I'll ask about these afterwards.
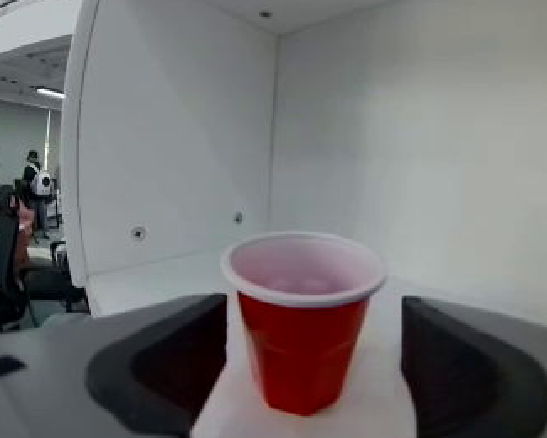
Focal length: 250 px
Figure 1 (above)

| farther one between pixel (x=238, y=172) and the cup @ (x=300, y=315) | Pixel (x=238, y=172). |
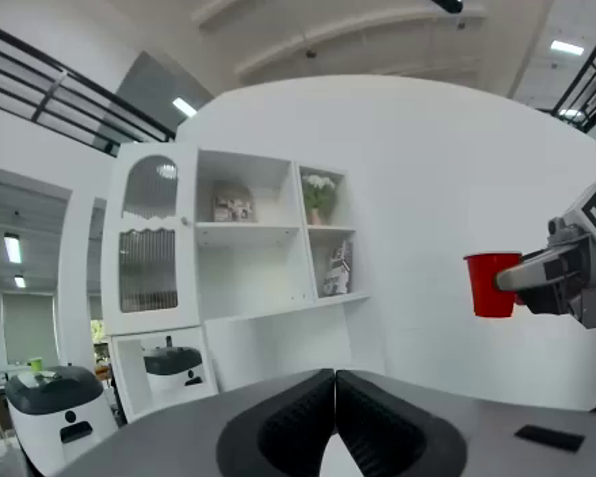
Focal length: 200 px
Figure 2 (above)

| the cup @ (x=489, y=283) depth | 163 millimetres. |
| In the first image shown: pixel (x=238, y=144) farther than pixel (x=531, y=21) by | 219 millimetres. |
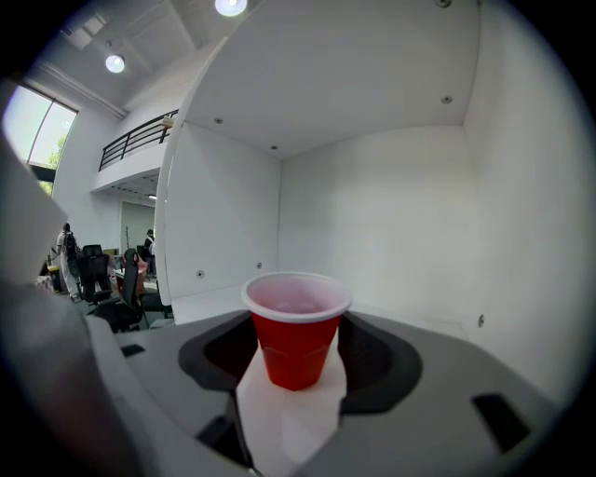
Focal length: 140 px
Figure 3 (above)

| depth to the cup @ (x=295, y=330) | 74 millimetres. |
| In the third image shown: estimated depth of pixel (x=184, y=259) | 194 millimetres. |
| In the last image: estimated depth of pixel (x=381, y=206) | 202 millimetres. |
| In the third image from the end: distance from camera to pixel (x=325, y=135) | 289 millimetres. |
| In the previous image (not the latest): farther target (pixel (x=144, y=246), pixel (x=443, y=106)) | Pixel (x=443, y=106). |
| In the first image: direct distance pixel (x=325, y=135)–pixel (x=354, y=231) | 120 millimetres. |
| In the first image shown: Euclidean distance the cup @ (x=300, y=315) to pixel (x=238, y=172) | 262 millimetres. |
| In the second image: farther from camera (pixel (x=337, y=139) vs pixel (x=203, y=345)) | Pixel (x=337, y=139). |
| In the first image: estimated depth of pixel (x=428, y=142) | 204 millimetres. |
